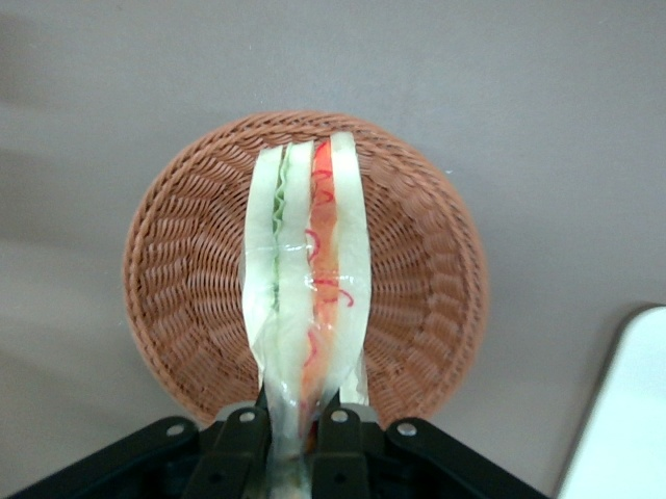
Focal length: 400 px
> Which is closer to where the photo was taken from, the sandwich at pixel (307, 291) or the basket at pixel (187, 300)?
The sandwich.
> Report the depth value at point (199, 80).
33.7 centimeters.
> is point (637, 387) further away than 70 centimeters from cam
No.
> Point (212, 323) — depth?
37.6 centimeters.
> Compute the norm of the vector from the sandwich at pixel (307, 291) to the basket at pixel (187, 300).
26.4 centimeters.
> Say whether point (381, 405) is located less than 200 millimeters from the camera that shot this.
No.
